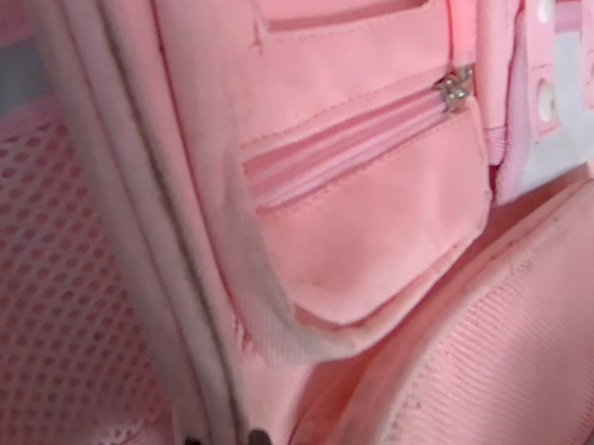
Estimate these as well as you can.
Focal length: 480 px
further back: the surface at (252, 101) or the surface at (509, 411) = The surface at (509, 411).
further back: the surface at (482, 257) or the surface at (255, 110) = The surface at (482, 257).
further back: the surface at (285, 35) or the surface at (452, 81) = The surface at (452, 81).
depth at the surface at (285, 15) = 9.1 centimetres.
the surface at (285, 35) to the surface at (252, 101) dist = 1.4 centimetres.
